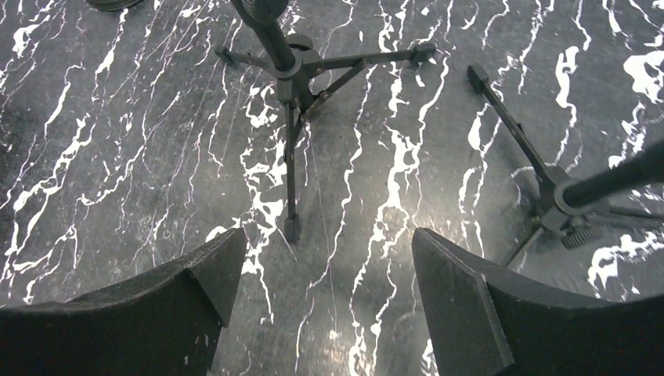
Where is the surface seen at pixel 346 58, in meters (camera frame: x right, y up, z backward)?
(0.010, 0.096, -0.245)

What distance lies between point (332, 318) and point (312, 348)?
2.7cm

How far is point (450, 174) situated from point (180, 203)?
230mm

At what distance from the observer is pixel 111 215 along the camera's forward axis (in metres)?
0.310

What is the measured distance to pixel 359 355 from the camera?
24.6 centimetres

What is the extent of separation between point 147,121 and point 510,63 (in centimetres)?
32.9

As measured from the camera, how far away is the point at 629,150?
243mm

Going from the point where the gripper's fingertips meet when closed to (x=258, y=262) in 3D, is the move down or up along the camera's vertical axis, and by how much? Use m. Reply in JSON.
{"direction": "down", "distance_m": 0.040}

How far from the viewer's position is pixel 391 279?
0.831ft

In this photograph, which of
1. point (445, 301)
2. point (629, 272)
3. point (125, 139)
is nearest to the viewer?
point (445, 301)

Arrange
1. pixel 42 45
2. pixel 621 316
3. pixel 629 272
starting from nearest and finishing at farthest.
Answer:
pixel 621 316
pixel 629 272
pixel 42 45

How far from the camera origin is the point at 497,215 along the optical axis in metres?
0.250

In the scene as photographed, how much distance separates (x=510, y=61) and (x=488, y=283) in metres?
0.253

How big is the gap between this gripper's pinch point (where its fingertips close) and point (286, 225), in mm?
114

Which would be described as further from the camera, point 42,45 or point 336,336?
point 42,45

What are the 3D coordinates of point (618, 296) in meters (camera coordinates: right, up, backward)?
(0.192, -0.070, -0.225)

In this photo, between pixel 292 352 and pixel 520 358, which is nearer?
pixel 520 358

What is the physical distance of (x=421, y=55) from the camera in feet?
0.899

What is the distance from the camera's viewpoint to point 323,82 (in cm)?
30.0

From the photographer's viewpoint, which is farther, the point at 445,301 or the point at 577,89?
the point at 577,89

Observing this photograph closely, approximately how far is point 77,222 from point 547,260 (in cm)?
39.8

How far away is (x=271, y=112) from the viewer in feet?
0.994

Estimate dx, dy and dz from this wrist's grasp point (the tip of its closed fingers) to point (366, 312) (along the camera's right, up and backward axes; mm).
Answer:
(33, -73, -102)

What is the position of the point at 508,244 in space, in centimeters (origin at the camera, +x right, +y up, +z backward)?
(12.7, -3.9, -24.4)

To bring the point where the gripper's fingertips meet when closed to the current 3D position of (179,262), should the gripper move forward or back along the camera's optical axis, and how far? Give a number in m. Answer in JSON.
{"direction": "back", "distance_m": 0.046}

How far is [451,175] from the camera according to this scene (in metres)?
0.262
